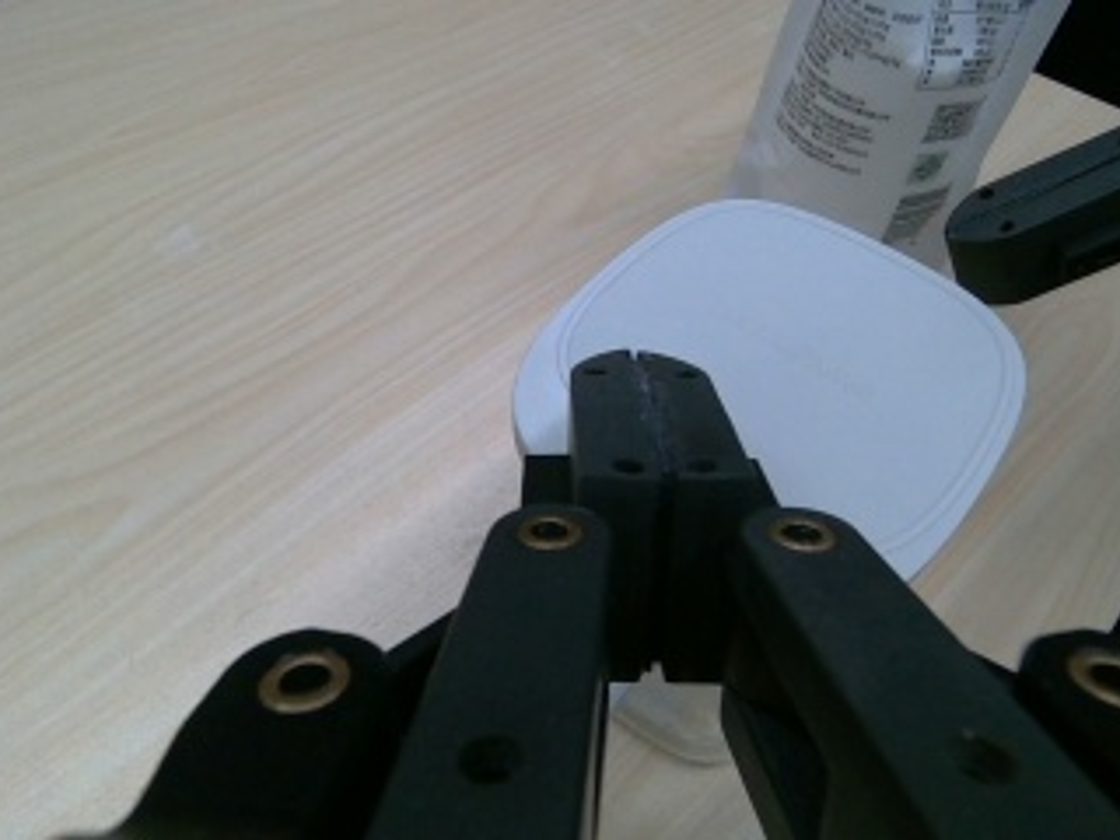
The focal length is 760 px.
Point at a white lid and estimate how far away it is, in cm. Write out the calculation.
Pixel: (820, 376)
Edge pixels: (566, 301), (1009, 443)
Size in the image = √((1009 − 566)² + (443 − 301)²) = 465 px
Real size ≈ 7.0 cm
Depth = focal length × real size ÷ size in the image = 760 × 7.0 ÷ 465 = 11.4 cm
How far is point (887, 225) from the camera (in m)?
0.29
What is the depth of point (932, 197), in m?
0.28
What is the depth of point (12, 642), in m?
0.21
